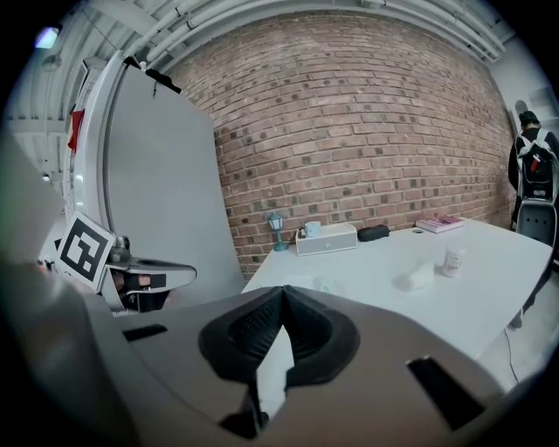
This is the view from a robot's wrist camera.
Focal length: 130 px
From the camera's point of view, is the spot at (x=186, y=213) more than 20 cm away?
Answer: yes
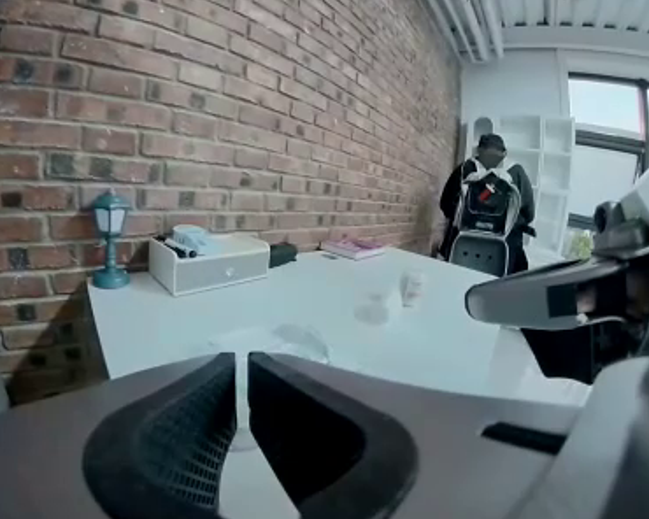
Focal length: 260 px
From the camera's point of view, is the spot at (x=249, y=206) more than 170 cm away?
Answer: no
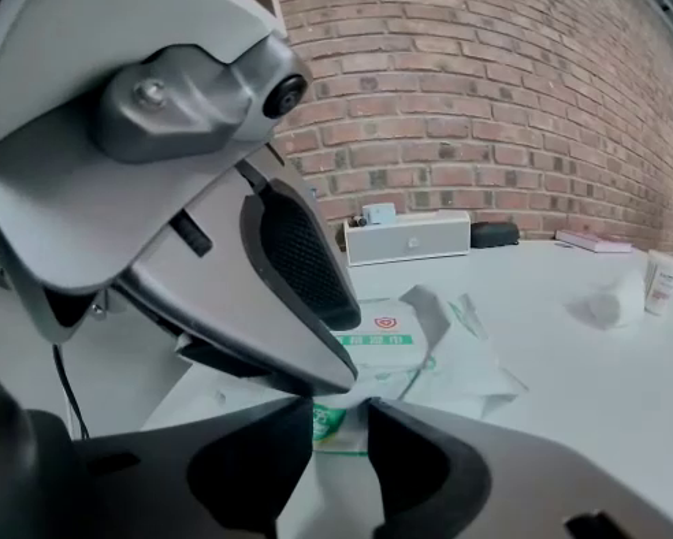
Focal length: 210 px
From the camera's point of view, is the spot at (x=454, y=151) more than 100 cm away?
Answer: no
